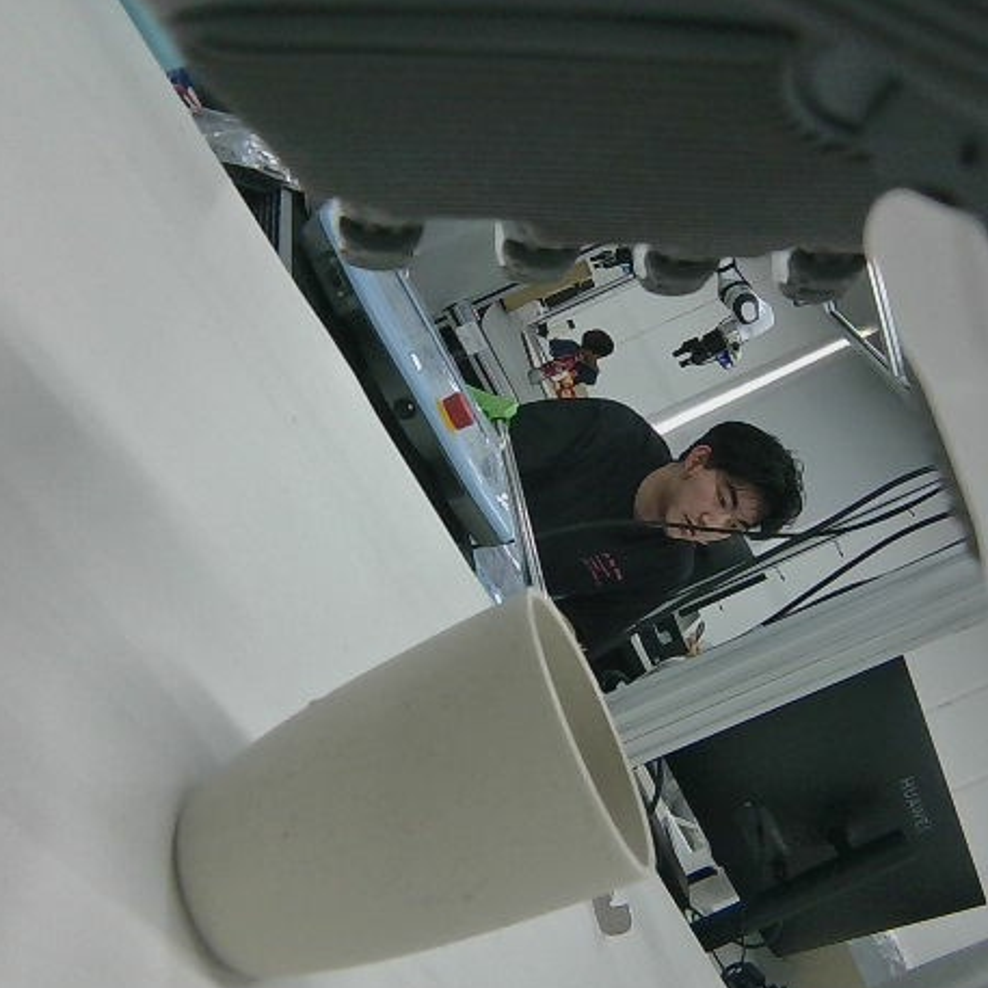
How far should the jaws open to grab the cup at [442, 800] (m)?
0.067 meters
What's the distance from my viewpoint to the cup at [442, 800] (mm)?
225 millimeters
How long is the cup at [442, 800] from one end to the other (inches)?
4.6 inches
